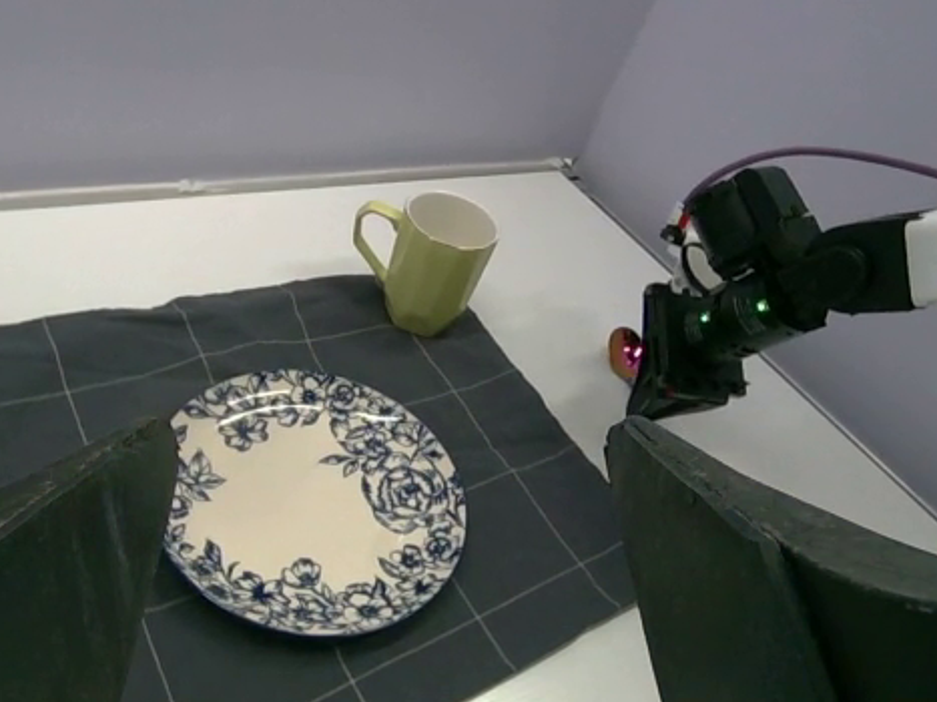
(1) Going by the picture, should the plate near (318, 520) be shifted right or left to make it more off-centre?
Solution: Left
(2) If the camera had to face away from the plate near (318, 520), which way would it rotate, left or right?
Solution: Right
